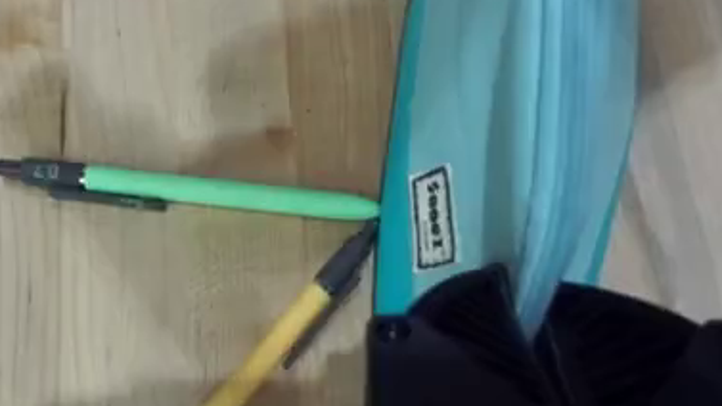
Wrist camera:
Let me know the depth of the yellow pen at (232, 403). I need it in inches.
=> 9.5
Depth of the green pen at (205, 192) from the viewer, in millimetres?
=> 264
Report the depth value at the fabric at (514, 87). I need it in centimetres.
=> 19.5
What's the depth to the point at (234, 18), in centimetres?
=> 30.1
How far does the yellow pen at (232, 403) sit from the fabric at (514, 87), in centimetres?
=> 14.2
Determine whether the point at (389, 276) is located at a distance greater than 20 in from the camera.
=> No.
